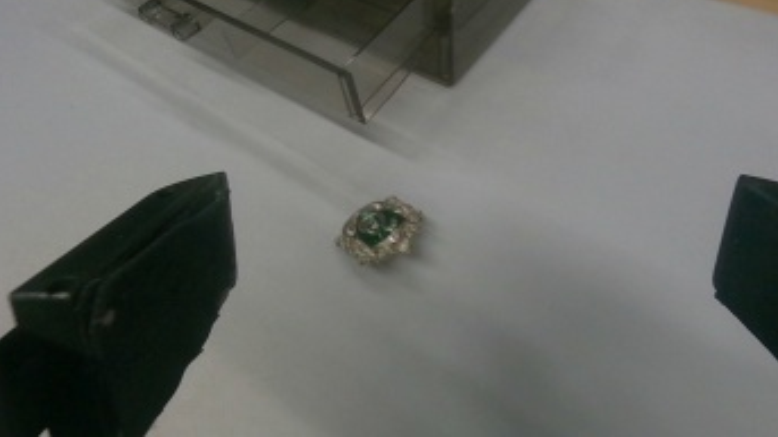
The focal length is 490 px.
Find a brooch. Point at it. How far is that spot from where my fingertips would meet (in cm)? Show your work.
Where the fingertips would meet: at (462, 193), depth ≈ 11.2 cm
Brooch: at (382, 232), depth ≈ 20.7 cm
Forward = object depth - fingertip depth = 20.7 - 11.2 = 9.5 cm
Right of the fingertips ≈ -2.6 cm
Down from the fingertips ≈ 2.2 cm
Straight-line distance = sqrt(forward^2 + right^2 + down^2) = sqrt(9.5^2 + (-2.6)^2 + 2.2^2) = 10.1 cm
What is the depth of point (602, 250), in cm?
20.7
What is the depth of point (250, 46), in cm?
21.8
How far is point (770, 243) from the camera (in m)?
0.08
